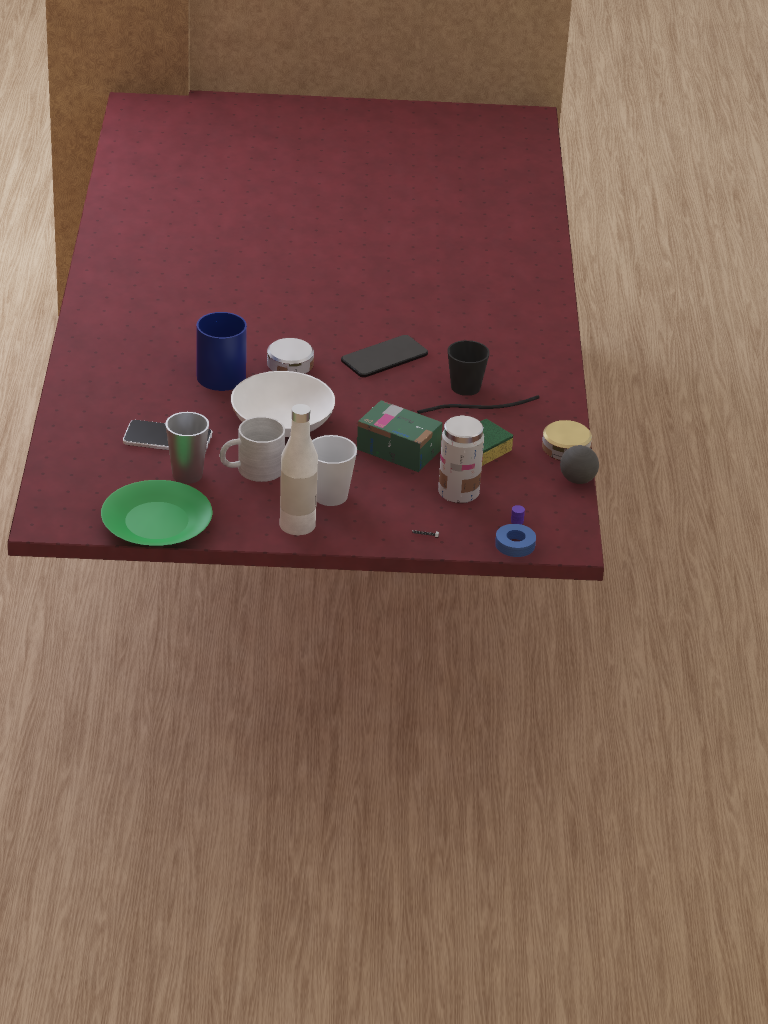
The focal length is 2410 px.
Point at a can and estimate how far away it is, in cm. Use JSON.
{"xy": [564, 437], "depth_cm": 419.1}
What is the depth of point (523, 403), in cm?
433.2
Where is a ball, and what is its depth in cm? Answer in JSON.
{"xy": [579, 464], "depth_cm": 409.6}
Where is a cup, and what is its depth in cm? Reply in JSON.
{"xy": [467, 366], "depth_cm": 429.8}
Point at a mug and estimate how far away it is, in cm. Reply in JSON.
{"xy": [258, 449], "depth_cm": 406.4}
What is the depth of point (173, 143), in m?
5.072
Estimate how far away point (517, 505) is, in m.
4.038
